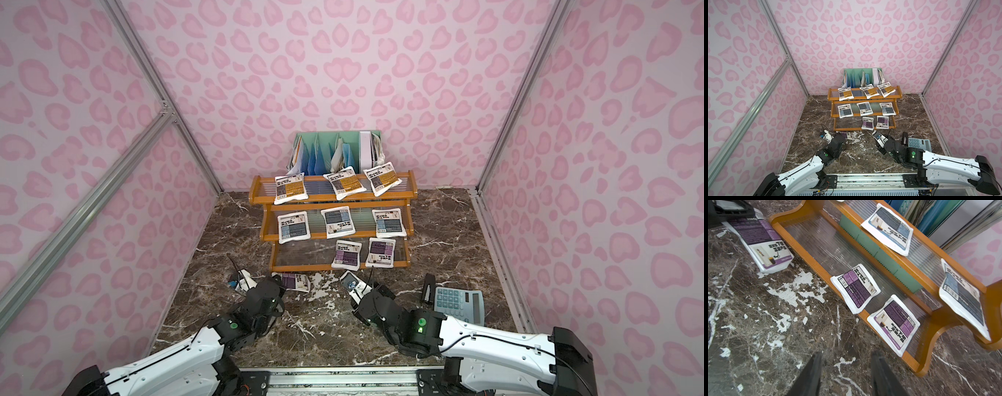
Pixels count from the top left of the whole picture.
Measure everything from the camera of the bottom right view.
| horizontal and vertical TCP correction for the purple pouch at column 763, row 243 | left: 14.0 centimeters / up: 4.7 centimeters |
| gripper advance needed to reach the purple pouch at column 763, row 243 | 16.1 centimeters |
